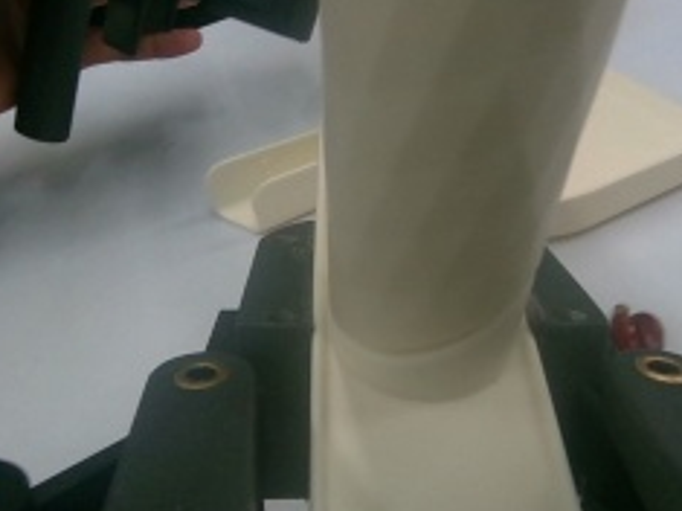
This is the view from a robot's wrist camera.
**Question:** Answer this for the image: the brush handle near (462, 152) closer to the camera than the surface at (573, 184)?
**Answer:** Yes

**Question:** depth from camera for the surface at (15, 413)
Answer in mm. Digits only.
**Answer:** 215

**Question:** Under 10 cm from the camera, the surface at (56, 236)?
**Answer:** No

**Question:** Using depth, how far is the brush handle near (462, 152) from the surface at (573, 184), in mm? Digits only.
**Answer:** 186

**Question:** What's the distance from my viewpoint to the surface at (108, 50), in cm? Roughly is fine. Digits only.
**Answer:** 30

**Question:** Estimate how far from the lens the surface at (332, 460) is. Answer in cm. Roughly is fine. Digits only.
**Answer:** 7

